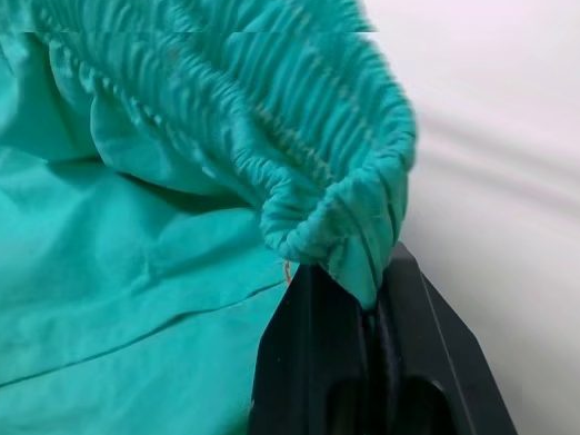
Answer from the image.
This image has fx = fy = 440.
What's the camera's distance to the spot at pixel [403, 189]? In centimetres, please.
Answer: ~6.4 centimetres
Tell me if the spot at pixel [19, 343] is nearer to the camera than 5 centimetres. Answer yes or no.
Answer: no
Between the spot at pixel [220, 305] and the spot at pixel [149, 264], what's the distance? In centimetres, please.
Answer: ~2.5 centimetres
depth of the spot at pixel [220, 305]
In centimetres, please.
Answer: ~11.1 centimetres
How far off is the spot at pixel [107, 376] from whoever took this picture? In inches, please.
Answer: ~4.3 inches
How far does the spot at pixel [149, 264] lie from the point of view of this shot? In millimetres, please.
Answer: ~120 millimetres
